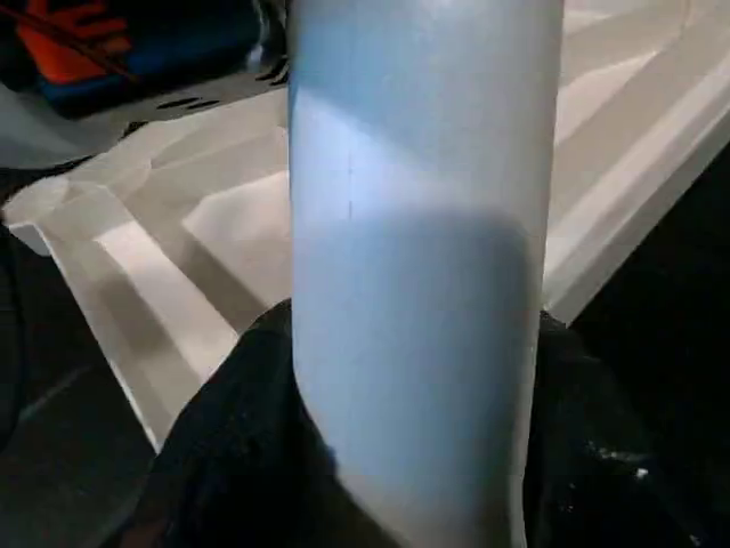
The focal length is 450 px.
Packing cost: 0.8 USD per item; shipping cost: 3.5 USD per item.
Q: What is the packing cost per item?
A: 0.8 USD per item
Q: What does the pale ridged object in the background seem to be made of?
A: It seems to be made of plastic.
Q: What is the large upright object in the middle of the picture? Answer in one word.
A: Tube
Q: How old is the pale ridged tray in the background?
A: The photo doesn't show how old it is.
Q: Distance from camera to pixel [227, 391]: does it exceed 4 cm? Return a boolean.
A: True
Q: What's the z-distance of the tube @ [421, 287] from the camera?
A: 6.5 cm.
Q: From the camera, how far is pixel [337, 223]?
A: 6.7 cm.
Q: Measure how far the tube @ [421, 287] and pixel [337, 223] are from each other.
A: 1.6 cm.
